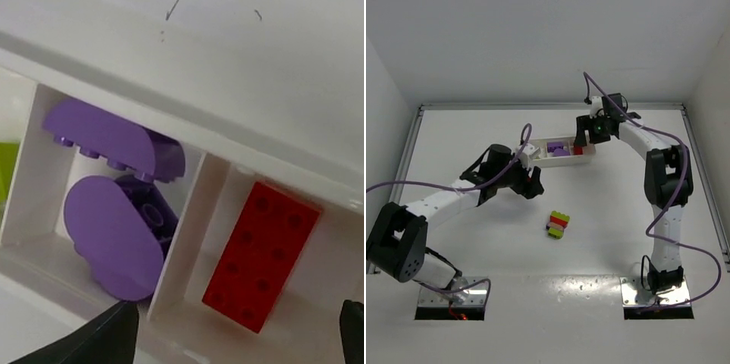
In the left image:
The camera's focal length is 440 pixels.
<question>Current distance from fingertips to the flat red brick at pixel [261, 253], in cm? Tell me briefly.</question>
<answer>About 4.9cm straight-line.</answer>
